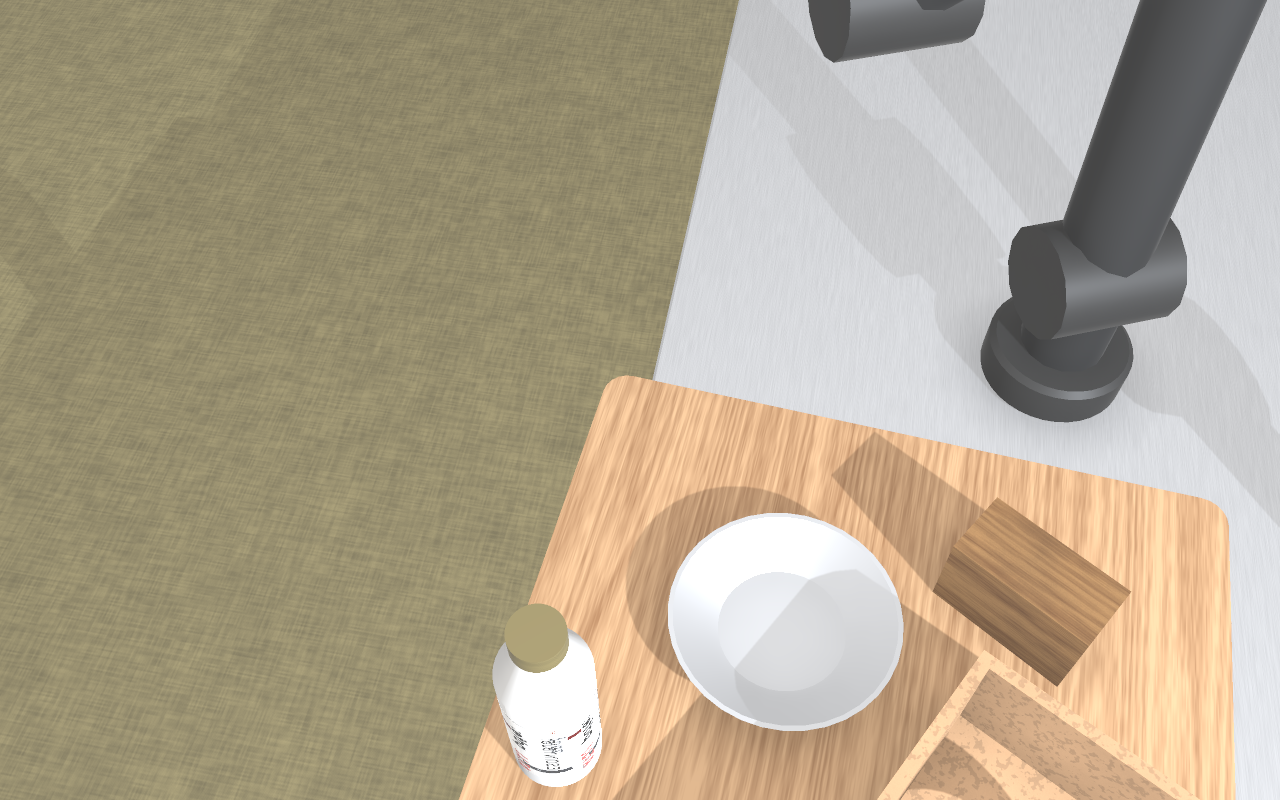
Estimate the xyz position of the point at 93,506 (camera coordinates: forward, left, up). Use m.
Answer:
(1.717, 0.815, -0.159)

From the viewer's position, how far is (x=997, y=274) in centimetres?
88.2

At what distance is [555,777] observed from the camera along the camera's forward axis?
0.647 metres

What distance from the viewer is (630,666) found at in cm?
70.3

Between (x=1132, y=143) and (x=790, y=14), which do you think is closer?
(x=1132, y=143)

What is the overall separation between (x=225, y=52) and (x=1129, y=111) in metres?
2.090

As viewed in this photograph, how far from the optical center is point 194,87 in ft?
7.407

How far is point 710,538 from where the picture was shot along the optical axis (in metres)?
0.725

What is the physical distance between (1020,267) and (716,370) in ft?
0.718

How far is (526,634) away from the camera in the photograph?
547mm

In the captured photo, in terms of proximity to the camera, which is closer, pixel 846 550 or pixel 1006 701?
pixel 1006 701

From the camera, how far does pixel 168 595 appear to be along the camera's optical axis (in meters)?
1.633

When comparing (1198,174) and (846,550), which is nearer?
(846,550)

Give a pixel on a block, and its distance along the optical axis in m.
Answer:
[1028, 590], 0.663 m

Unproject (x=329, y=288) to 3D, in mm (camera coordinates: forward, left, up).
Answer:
(1959, 528, 190)

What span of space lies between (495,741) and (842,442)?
1.005 ft

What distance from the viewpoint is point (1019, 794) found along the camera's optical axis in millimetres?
654

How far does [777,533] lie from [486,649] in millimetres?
936
